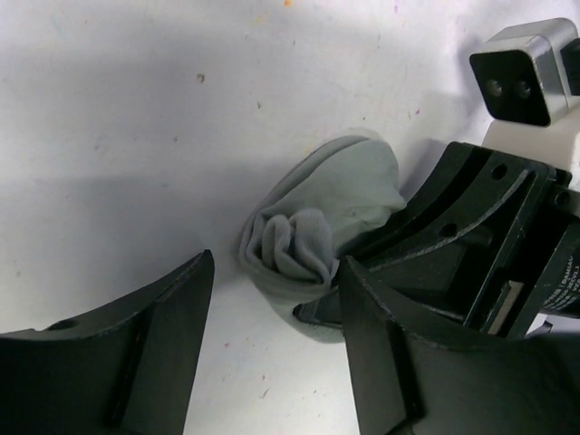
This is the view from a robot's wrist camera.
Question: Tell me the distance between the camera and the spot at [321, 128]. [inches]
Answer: 6.3

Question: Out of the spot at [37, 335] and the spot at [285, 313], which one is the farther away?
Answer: spot at [285, 313]

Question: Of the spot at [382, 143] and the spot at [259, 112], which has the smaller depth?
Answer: spot at [259, 112]

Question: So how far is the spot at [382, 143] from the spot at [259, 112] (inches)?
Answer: 2.7

